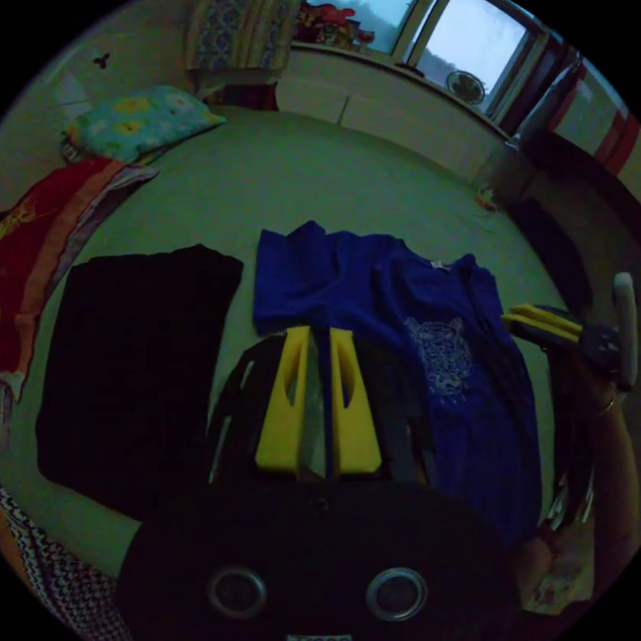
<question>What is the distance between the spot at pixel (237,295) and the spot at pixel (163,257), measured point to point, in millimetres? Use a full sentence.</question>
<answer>In the real scene, the spot at pixel (237,295) and the spot at pixel (163,257) are separated by 194 mm, point to point.</answer>
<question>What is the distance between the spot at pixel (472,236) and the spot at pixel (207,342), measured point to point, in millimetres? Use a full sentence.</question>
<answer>In the real scene, the spot at pixel (472,236) and the spot at pixel (207,342) are separated by 1143 mm, point to point.</answer>
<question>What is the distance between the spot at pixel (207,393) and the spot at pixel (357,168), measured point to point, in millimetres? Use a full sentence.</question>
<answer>In the real scene, the spot at pixel (207,393) and the spot at pixel (357,168) are separated by 1045 mm, point to point.</answer>
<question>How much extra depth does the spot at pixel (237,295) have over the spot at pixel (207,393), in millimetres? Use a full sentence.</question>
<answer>From the camera, the spot at pixel (237,295) is more distant than the spot at pixel (207,393) by 95 mm.</answer>
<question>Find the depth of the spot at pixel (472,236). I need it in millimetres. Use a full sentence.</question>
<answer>The spot at pixel (472,236) has a depth from the camera of 853 mm.</answer>
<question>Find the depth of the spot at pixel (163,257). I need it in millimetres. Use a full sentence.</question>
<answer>The estimated depth of the spot at pixel (163,257) from the camera is 375 mm.</answer>
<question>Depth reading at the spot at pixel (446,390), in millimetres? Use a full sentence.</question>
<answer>Looking through the camera, the spot at pixel (446,390) is about 379 mm away.</answer>
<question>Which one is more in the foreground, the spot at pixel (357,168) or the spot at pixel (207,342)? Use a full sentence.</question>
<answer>Of the spot at pixel (357,168) and the spot at pixel (207,342), the camera is closer to the spot at pixel (207,342).</answer>
